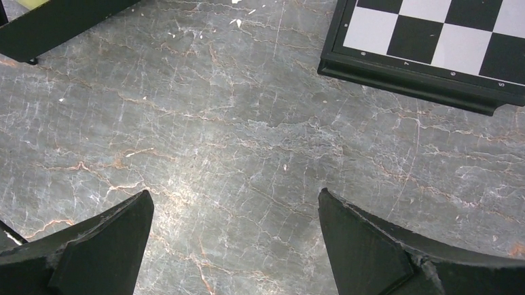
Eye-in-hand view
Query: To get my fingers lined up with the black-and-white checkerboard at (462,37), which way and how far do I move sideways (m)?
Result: Right by 0.181 m
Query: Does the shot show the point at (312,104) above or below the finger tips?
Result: Above
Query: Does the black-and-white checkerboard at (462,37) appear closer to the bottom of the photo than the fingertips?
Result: No
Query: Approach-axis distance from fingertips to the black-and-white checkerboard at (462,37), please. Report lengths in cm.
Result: 14.4 cm
